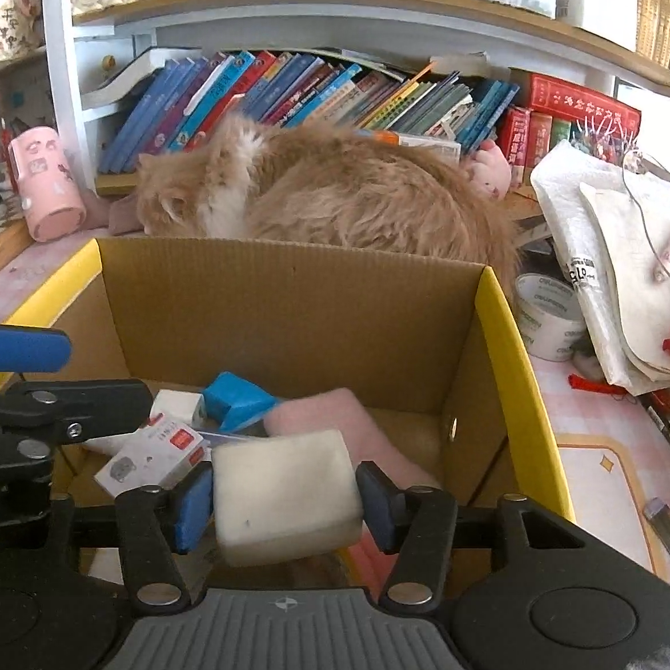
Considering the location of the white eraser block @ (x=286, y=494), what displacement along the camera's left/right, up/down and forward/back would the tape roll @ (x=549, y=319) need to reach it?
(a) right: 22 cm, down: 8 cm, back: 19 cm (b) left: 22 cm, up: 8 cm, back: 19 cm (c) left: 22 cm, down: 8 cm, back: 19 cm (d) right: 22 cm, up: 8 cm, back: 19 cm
(c) left: 22 cm, down: 8 cm, back: 19 cm
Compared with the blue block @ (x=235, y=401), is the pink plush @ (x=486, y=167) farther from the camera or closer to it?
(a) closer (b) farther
(b) farther
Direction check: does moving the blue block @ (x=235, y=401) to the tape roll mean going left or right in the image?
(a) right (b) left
(a) right
